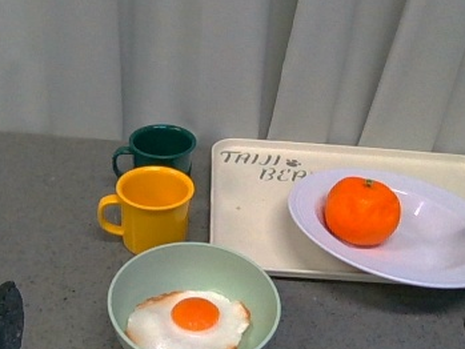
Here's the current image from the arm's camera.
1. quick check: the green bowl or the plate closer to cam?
the green bowl
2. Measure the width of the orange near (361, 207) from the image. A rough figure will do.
about 7 cm
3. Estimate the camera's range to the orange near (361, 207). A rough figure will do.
about 53 cm
